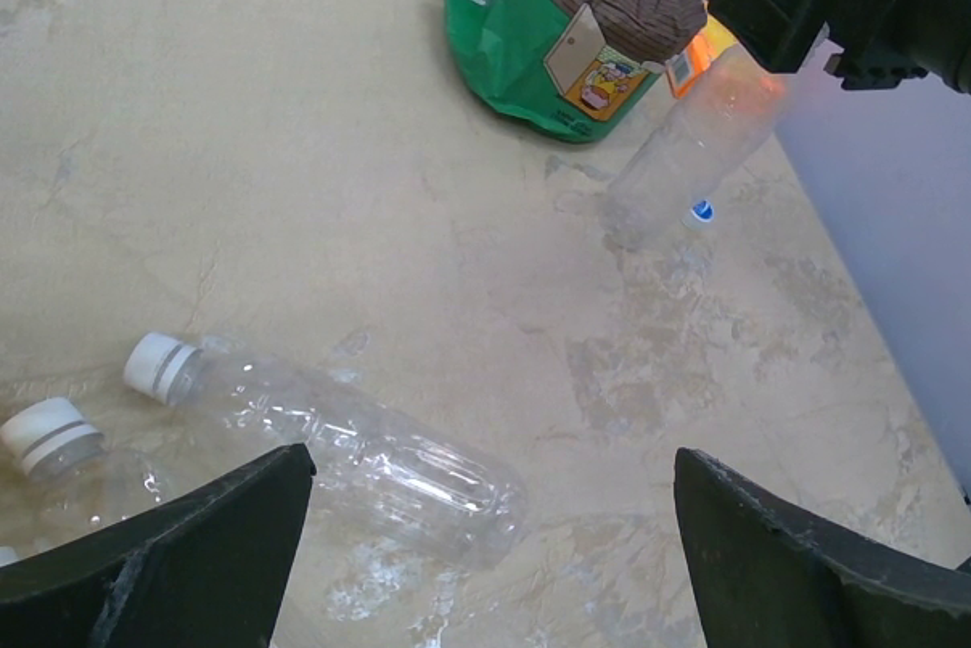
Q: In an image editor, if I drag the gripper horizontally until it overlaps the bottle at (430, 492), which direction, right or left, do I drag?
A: left
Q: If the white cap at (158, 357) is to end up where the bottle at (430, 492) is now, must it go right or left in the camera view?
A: right
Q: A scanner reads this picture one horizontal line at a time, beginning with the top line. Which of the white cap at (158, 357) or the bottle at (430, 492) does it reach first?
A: the white cap
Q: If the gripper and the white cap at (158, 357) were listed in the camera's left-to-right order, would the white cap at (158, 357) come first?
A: yes
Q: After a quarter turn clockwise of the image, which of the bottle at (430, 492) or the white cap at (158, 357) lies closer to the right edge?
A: the white cap
